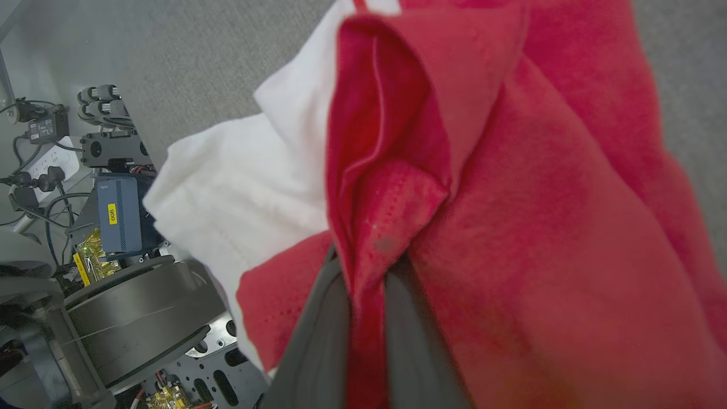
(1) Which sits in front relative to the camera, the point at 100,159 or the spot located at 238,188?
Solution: The spot located at 238,188
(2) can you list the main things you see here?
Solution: there's red and white fabric, a pair of dark gripper fingers, a gray surface, and some robot hardware with cables and a blue box.
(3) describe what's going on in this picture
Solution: a gripper at the bottom is pinching a fold of red cloth, which is bunched up over a gray surface. some white fabric sticks out on the left side of the red. off to the left there's metal machinery with wires and a blue box.
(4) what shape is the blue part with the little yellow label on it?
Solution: it's boxy, roughly a rectangular block.
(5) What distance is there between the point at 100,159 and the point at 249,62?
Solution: Around 45.3 cm
